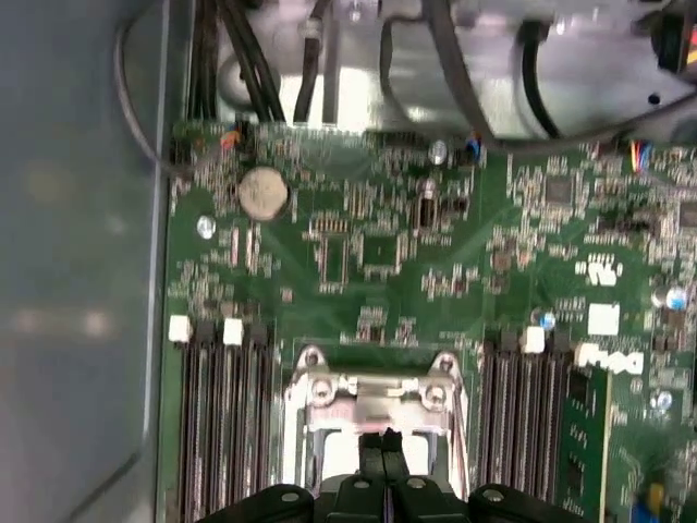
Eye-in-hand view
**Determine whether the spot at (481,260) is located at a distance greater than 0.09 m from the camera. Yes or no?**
Yes

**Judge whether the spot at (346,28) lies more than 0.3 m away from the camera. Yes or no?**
No

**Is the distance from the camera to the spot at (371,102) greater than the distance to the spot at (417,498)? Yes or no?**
Yes

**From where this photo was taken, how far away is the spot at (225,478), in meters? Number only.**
0.178

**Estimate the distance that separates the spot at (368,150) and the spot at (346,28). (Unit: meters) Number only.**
0.060

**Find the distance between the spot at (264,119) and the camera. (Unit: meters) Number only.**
0.188

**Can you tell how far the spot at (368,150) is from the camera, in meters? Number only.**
0.179

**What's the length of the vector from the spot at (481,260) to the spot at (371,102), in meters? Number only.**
0.085

